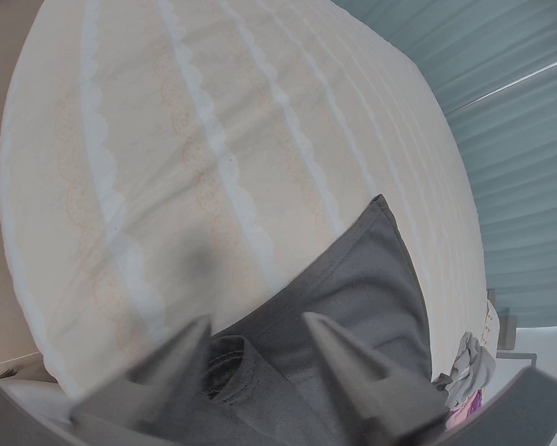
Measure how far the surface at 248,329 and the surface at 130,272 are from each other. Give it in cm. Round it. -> I'd say 8 centimeters.
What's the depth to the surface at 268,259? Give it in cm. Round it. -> Estimated at 13 centimeters.
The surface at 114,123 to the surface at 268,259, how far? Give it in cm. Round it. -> About 14 centimeters, straight-line.
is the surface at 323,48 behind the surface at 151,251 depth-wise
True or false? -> True.
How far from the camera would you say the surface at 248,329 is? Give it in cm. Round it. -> Estimated at 11 centimeters.
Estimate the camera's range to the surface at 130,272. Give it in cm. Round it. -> Around 9 centimeters.
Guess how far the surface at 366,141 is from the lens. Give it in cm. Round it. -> Looks like 23 centimeters.
